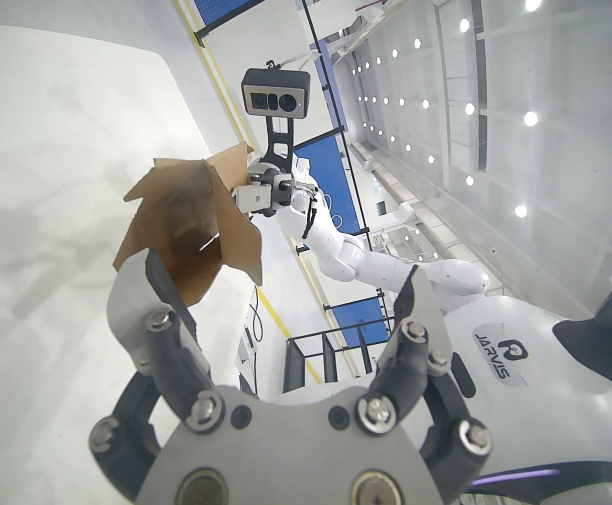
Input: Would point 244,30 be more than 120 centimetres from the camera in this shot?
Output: Yes
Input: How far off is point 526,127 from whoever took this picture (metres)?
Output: 2.847 metres
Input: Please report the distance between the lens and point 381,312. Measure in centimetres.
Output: 370.8 centimetres
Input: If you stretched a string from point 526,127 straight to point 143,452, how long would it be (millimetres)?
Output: 4660 millimetres
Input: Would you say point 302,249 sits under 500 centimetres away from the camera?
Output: Yes
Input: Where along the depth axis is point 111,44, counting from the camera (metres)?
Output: 0.349 metres
